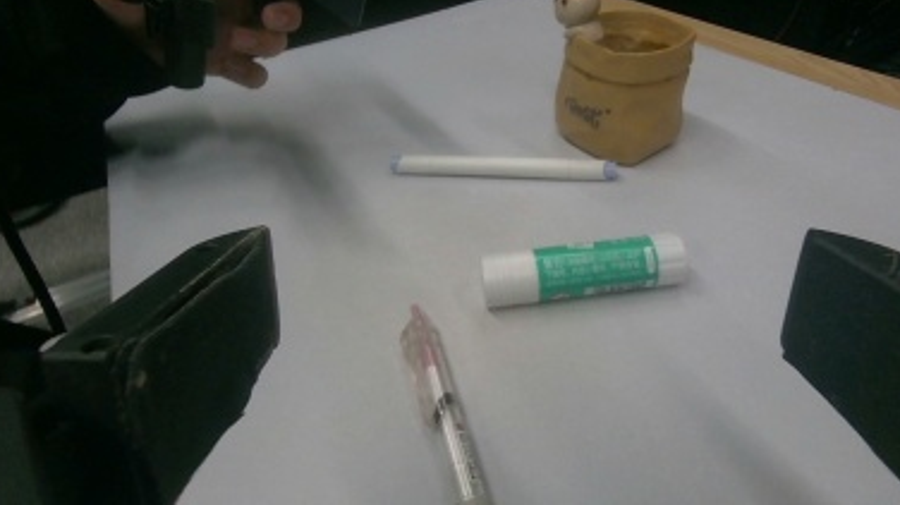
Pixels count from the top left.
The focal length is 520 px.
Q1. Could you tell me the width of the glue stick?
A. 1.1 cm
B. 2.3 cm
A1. B. 2.3 cm

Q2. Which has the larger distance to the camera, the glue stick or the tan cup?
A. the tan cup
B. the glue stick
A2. A. the tan cup

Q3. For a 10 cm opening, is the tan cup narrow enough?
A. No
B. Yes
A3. B. Yes

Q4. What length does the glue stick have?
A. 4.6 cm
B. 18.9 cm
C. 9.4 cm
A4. C. 9.4 cm

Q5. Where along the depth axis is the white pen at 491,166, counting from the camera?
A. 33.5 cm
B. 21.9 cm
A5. A. 33.5 cm

